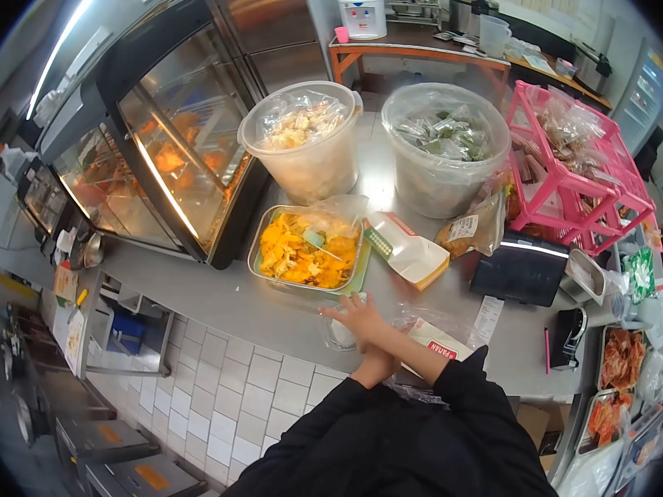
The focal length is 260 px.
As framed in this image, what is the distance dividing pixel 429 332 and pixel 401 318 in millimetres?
78

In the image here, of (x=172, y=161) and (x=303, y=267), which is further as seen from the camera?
(x=303, y=267)

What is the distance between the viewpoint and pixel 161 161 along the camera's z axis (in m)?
0.469

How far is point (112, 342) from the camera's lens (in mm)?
1069

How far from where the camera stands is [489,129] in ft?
1.472

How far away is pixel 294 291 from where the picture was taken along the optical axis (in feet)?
2.110

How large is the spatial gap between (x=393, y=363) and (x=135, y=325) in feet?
5.456

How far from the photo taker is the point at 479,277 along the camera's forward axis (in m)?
0.501

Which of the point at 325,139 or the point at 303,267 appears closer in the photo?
the point at 325,139

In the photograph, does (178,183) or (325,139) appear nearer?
(325,139)

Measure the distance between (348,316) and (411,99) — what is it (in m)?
0.524

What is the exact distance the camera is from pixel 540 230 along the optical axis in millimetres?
502

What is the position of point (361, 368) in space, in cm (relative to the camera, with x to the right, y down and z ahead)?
(5.5, 22.3, 43.6)

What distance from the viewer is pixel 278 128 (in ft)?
1.931

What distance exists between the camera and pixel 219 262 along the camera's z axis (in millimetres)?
627

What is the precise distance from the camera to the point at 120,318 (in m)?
1.197

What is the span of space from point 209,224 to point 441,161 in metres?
0.568

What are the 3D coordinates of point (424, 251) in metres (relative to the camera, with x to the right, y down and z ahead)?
(0.230, 0.006, 0.600)

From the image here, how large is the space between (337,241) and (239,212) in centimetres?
30.2

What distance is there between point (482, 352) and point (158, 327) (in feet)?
5.671

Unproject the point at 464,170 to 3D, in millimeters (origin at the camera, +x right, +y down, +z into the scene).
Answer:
(249, -149, 417)
